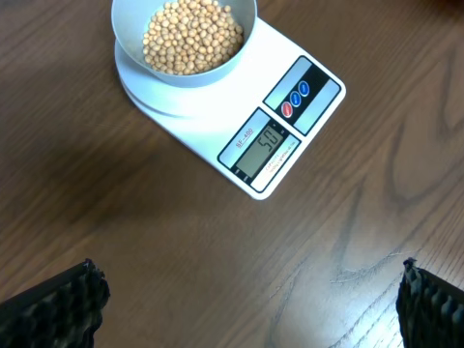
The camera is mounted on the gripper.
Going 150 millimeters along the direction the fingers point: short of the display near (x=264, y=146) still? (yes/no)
Yes
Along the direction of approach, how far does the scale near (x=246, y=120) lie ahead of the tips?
0.228 meters
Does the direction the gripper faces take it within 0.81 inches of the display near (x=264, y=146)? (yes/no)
No
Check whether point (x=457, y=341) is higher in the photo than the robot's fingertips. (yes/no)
No
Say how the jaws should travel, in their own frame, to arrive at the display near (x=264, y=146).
Right by 0.010 meters, down by 0.038 meters, forward by 0.217 meters
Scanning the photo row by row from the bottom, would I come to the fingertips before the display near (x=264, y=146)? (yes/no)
Yes
